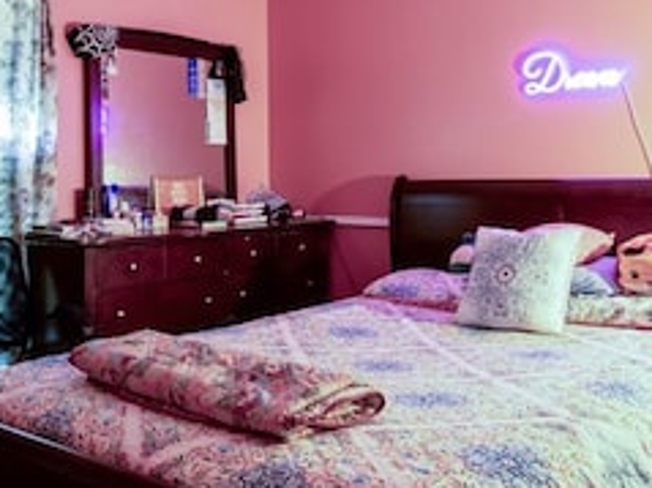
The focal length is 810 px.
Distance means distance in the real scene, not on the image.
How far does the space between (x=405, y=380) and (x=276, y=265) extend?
219cm

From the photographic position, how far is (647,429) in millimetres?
2211

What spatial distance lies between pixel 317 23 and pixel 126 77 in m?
1.30

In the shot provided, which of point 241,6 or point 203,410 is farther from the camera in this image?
point 241,6

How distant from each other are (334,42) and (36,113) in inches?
73.4

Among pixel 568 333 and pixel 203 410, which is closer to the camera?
pixel 203 410

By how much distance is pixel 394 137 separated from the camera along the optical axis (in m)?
4.73

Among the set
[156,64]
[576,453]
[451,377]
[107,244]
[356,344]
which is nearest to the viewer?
[576,453]

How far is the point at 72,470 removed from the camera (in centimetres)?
202

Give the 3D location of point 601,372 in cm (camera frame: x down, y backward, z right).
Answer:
(40, -259, 88)

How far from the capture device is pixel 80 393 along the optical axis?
238 cm

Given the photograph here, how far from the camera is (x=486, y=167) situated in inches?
171

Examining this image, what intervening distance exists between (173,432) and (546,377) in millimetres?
1179

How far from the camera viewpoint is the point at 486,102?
433 cm

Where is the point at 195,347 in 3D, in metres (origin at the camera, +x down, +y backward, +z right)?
(0.32, -2.53, -0.40)

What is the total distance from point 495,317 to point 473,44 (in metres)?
1.74

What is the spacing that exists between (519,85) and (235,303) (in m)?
1.92

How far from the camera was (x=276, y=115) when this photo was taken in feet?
17.2

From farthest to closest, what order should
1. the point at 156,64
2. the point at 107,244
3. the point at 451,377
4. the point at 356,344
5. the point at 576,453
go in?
1. the point at 156,64
2. the point at 107,244
3. the point at 356,344
4. the point at 451,377
5. the point at 576,453

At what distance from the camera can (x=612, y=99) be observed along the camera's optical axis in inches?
152

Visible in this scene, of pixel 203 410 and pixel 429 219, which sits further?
pixel 429 219

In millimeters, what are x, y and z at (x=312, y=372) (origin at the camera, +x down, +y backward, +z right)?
(346, -2235, -36)

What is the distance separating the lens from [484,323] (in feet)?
10.9
